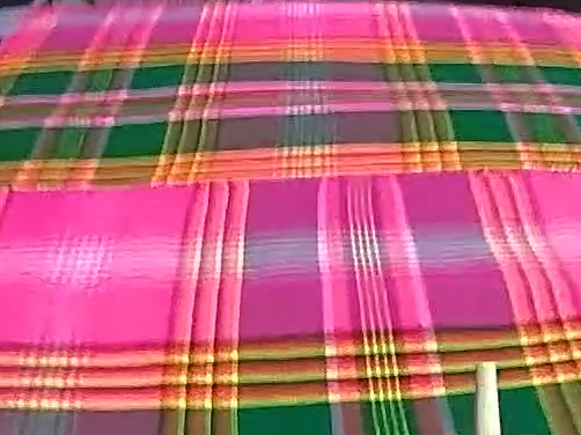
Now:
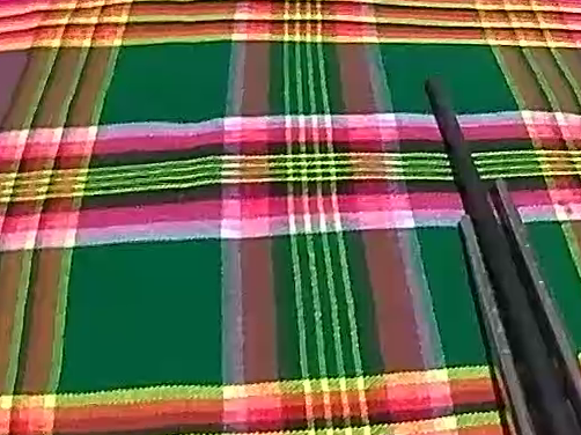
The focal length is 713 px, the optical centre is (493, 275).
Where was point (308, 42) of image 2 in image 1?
[390, 400]
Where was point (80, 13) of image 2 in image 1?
[195, 369]
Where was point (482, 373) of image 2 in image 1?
out of view
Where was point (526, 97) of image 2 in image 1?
out of view
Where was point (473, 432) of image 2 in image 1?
out of view
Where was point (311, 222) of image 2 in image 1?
out of view
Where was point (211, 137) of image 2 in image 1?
out of view
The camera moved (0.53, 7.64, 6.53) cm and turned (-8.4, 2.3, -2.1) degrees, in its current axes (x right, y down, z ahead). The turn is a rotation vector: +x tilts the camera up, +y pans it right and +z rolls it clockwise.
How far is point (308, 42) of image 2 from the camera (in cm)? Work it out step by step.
Same point in image 1: (390, 400)
Lens distortion: too large to triangulate
Depth by eye ≈ 20.1 cm
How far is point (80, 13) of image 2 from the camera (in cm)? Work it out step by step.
Same point in image 1: (195, 369)
Lens distortion: too large to triangulate
Depth by eye ≈ 18.6 cm
